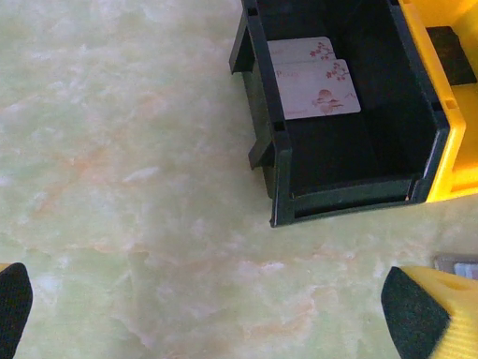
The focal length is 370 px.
<question>left or right: which way does the black bin at 343,193 go to reach the dark card at 451,52?</question>
<answer>Right</answer>
<question>Looking at the frame, which way is the dark card at 451,52 from the orange bin at 465,174, up or down?</question>
<answer>Up</answer>
<question>Is the orange bin at 465,174 to be moved right or left in the image to line up with the gripper, which stays still?</question>
<answer>Left</answer>
<question>From what you can see on screen, is the black bin at 343,193 up or down from the dark card at 451,52?</question>
<answer>Down</answer>
<question>Advancing 7 in: do the gripper fingertips stop short of the dark card at 451,52?</question>
<answer>Yes</answer>
